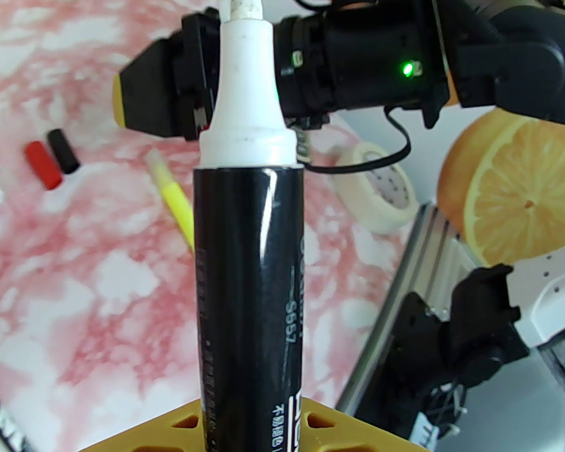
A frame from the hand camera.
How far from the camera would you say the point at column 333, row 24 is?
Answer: 19.6 cm
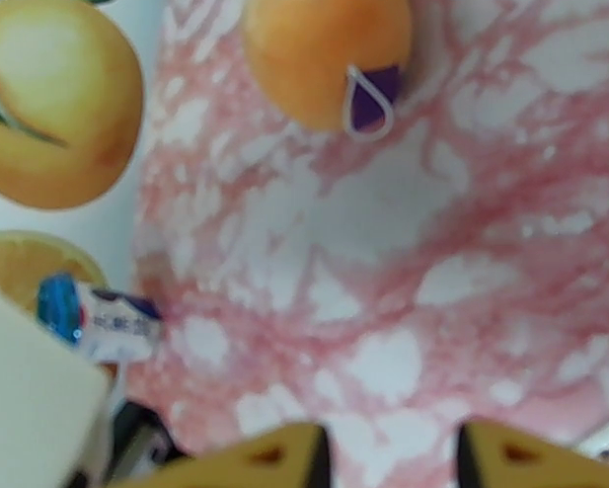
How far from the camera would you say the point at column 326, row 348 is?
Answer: 40.8 cm
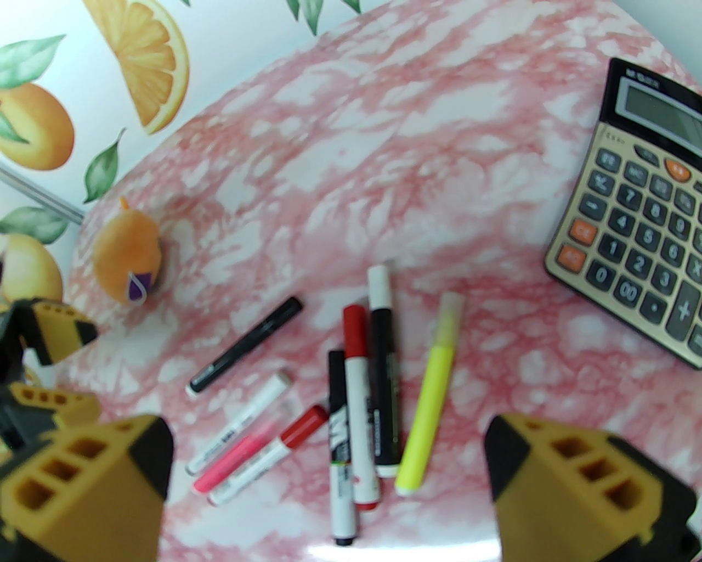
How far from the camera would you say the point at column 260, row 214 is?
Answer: 36.7 cm
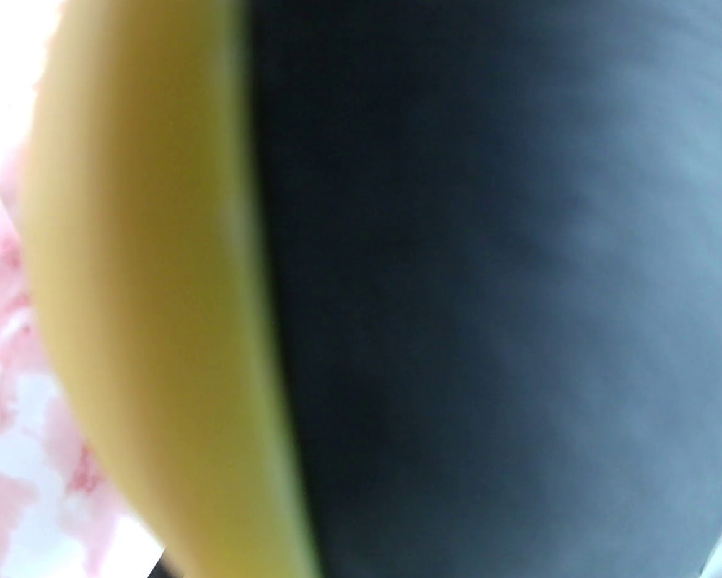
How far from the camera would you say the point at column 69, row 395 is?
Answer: 14.7 cm
